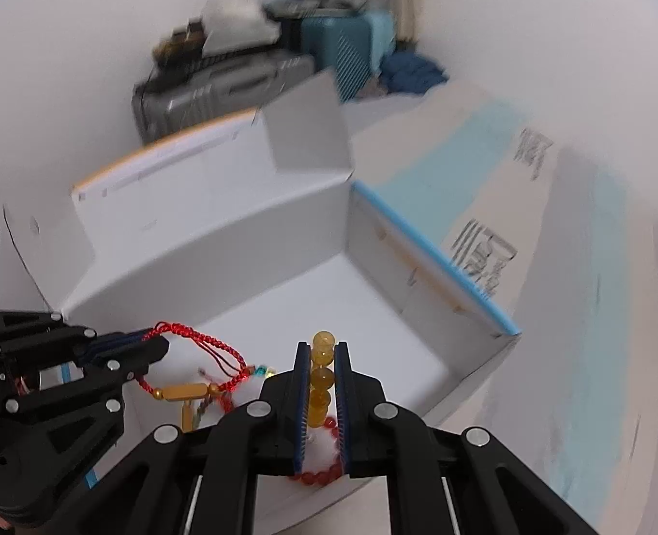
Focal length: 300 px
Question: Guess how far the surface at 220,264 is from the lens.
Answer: Roughly 28.7 centimetres

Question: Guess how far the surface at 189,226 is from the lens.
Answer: Roughly 41.6 centimetres

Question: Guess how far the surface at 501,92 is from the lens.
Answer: Roughly 79.1 centimetres

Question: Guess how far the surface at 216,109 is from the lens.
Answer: Roughly 54.4 centimetres

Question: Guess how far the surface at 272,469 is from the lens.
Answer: Roughly 5.8 centimetres

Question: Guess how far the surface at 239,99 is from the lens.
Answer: Roughly 57.7 centimetres

